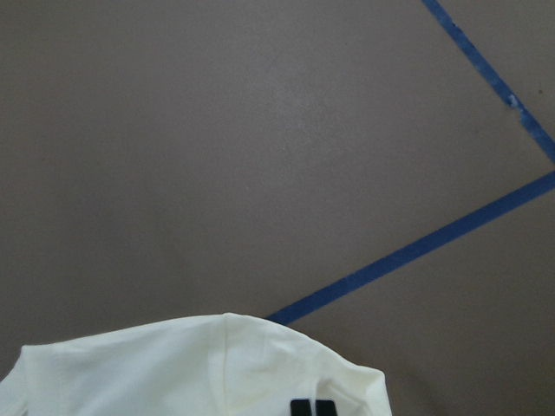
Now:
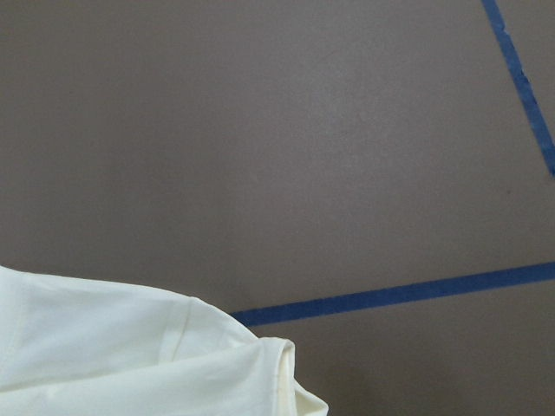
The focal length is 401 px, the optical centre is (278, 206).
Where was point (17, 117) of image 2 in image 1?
out of view
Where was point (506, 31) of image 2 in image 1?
out of view
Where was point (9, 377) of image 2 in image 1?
out of view
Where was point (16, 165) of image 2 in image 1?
out of view
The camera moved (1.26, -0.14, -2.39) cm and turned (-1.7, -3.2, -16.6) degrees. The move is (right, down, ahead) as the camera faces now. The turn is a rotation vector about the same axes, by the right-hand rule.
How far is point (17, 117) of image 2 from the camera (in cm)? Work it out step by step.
In image 1: out of view, so can't triangulate
Estimated depth ≈ 30.5 cm
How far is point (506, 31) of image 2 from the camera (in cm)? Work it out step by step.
In image 1: out of view, so can't triangulate
Estimated depth ≈ 29.4 cm
